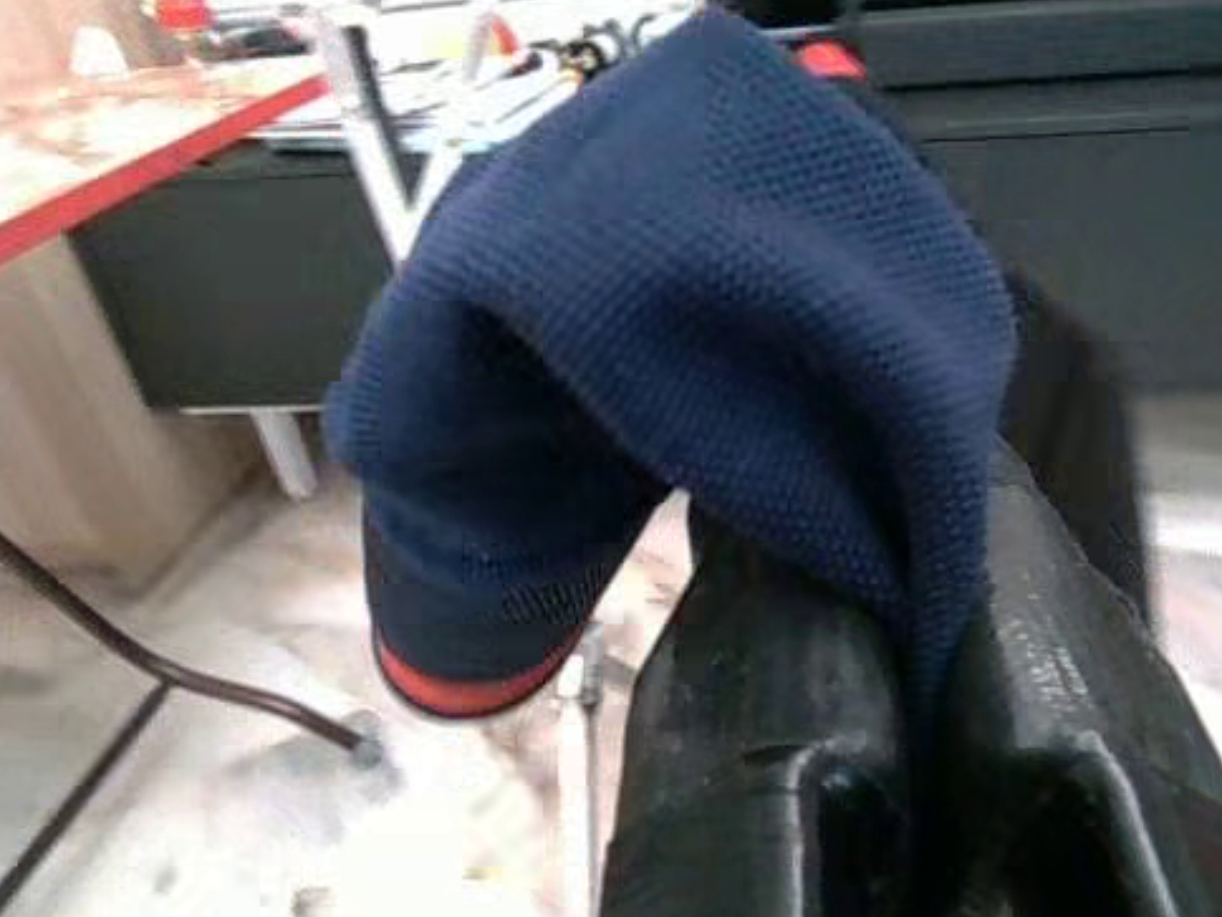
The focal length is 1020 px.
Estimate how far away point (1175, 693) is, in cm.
6.1
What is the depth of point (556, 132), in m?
0.065
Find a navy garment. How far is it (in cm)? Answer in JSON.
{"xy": [708, 289], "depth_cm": 6.0}
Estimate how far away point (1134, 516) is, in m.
0.381
